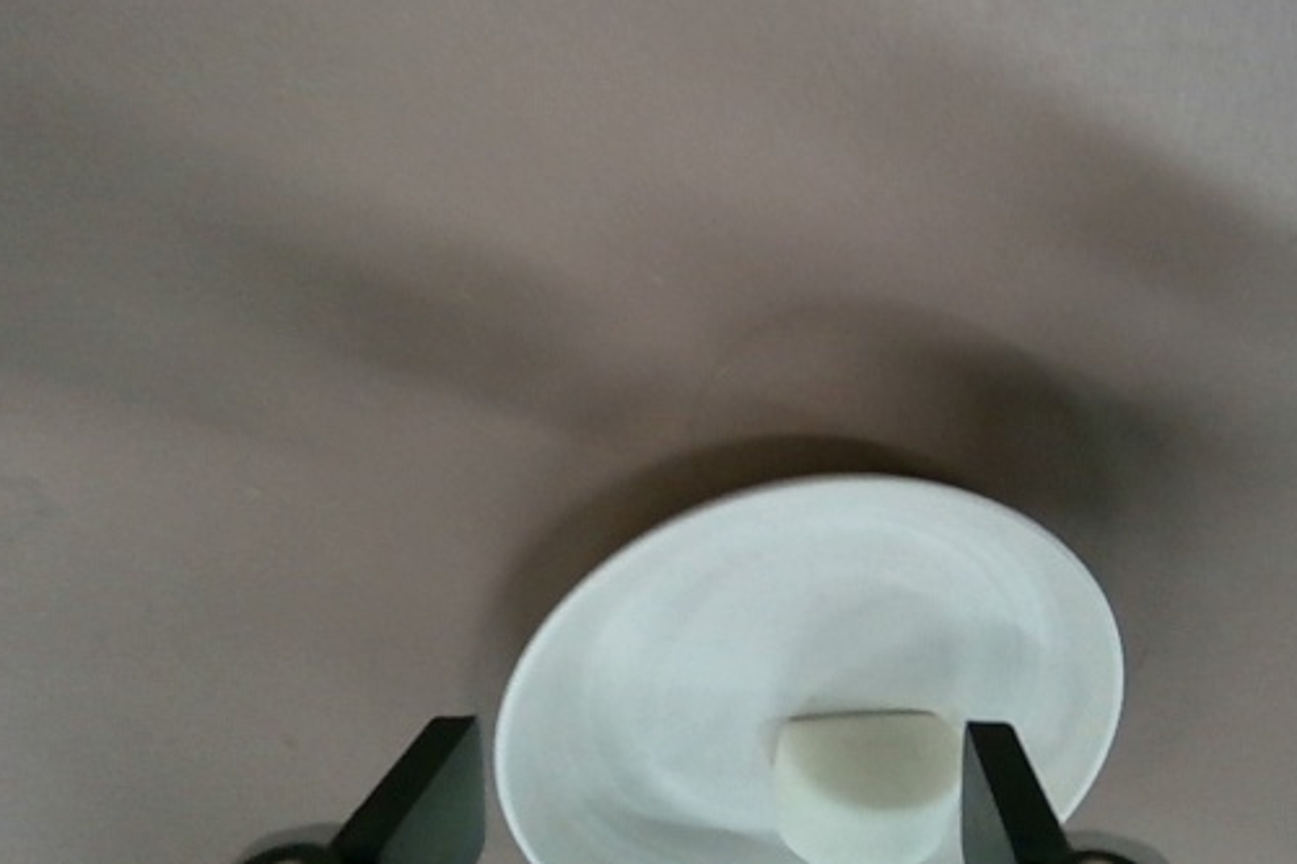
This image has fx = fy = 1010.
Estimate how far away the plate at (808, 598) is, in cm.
31.2
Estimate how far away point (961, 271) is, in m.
0.27
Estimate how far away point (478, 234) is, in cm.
24.9
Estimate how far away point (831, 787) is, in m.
0.33
